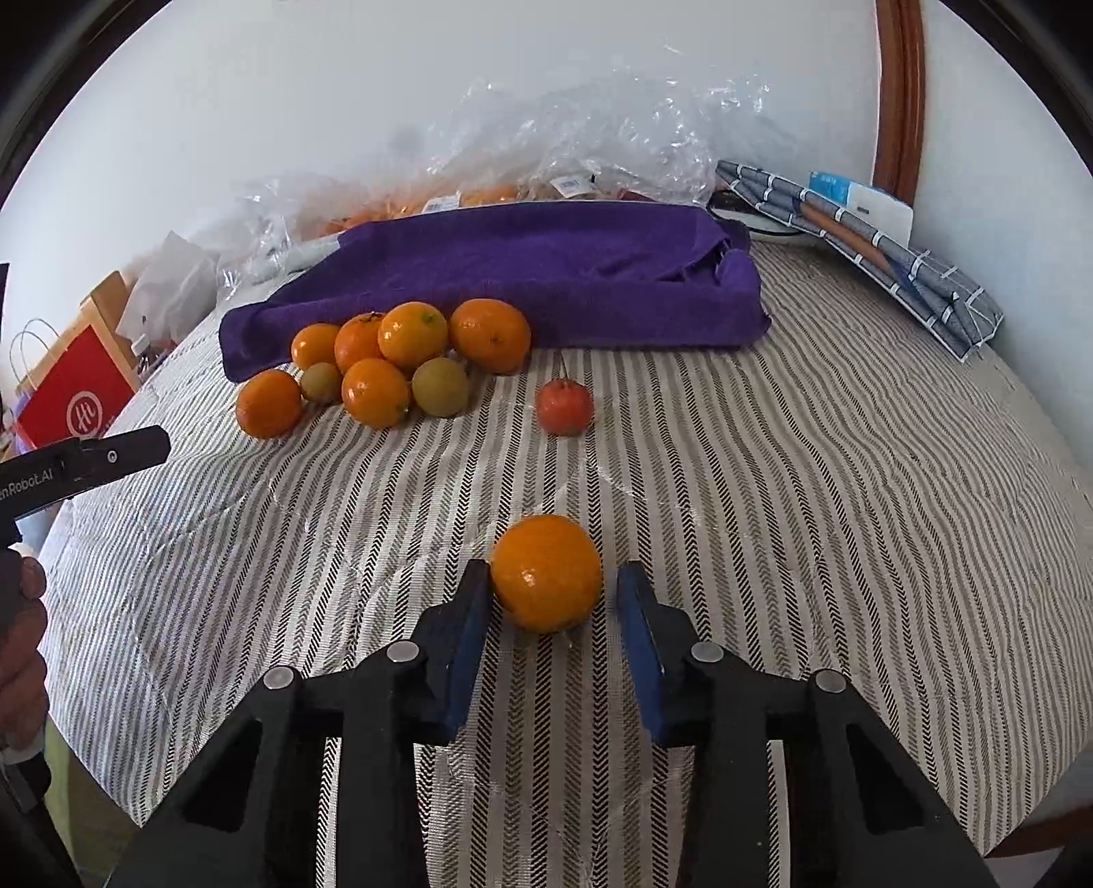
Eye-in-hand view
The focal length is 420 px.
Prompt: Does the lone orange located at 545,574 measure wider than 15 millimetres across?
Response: Yes

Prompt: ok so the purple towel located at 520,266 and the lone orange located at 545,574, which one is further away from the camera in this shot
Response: The purple towel is more distant.

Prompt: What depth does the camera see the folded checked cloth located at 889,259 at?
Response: Maybe 24.0 centimetres.

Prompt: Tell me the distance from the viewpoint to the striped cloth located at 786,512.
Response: The striped cloth located at 786,512 sits about 14.2 centimetres away.

